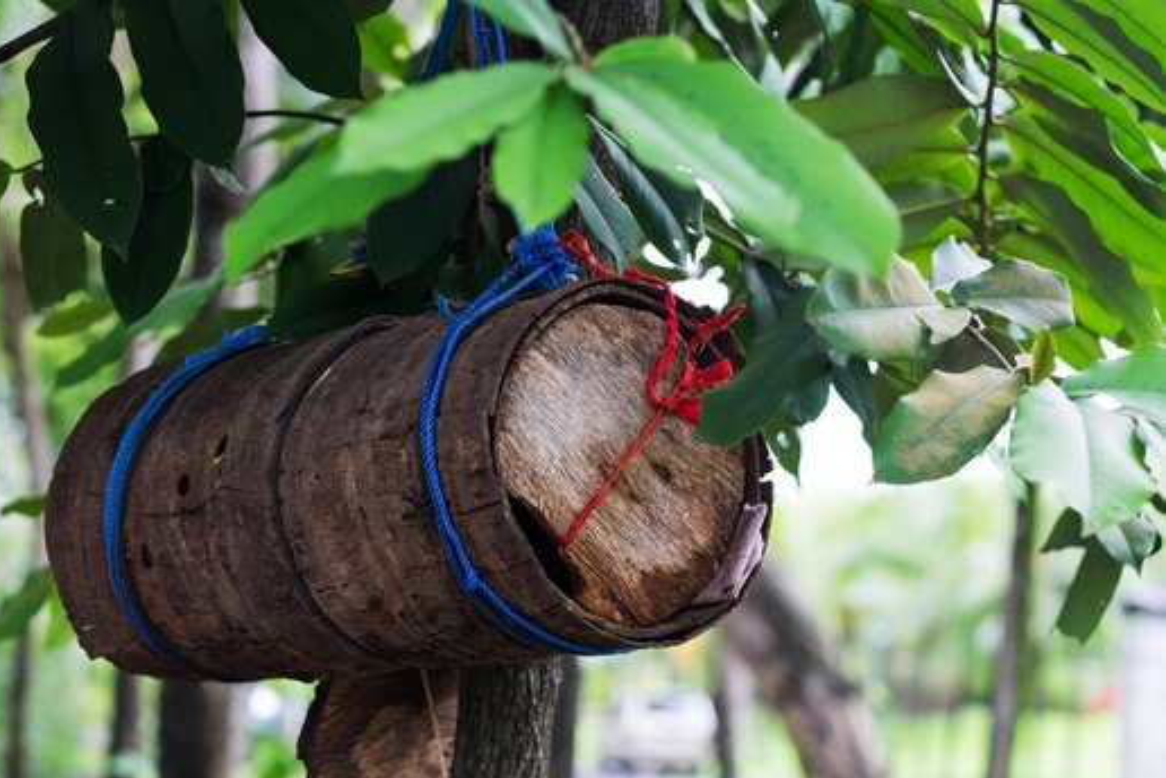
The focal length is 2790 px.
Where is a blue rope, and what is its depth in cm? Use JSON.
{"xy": [511, 283], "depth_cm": 168.3}
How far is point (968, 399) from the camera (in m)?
1.525
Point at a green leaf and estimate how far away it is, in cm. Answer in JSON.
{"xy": [749, 157], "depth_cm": 123.0}
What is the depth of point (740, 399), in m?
1.574
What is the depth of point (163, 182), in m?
1.867
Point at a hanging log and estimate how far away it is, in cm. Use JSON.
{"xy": [351, 512], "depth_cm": 159.7}
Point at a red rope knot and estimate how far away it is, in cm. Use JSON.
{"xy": [660, 372], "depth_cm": 162.0}
